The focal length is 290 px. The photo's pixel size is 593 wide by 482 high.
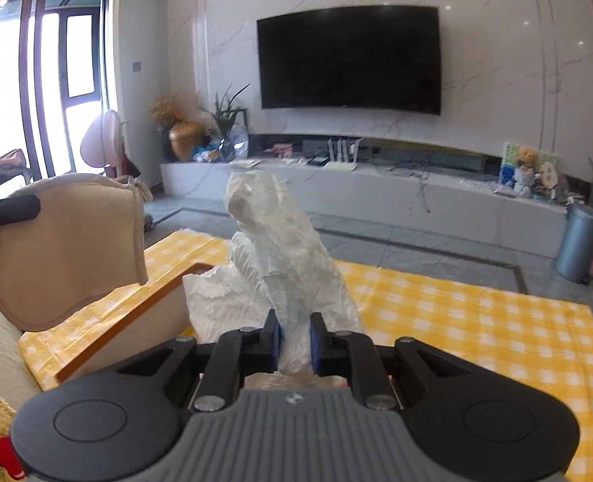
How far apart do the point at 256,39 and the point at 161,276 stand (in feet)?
5.928

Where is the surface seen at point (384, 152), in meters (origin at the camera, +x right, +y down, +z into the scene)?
(0.538, -0.542, 1.675)

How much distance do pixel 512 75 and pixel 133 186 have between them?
1850 mm

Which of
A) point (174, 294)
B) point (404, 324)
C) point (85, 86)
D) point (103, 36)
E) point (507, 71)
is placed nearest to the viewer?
point (174, 294)

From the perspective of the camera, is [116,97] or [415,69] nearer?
[415,69]

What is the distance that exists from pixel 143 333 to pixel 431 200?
1495mm

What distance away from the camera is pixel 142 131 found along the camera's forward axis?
6.968ft

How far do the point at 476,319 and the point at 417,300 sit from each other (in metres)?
0.112

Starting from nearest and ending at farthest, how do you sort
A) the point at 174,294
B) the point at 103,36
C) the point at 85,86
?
1. the point at 174,294
2. the point at 103,36
3. the point at 85,86

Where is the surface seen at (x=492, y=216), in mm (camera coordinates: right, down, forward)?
(1056, -143, 1318)

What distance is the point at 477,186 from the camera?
1.376 meters

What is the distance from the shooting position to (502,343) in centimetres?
35.0

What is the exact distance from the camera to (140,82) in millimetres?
1932

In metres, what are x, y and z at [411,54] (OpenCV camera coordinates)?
(0.615, -1.013, 1.254)

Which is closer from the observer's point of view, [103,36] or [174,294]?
[174,294]

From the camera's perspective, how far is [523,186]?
4.101 feet

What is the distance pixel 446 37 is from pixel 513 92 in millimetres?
486

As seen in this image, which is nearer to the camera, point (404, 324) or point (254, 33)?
point (404, 324)

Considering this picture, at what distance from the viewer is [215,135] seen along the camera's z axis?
2.127m

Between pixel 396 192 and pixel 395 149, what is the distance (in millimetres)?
320

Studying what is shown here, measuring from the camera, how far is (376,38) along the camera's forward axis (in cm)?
129.0

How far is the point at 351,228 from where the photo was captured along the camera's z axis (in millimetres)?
1609

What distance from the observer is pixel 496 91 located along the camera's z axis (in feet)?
3.932
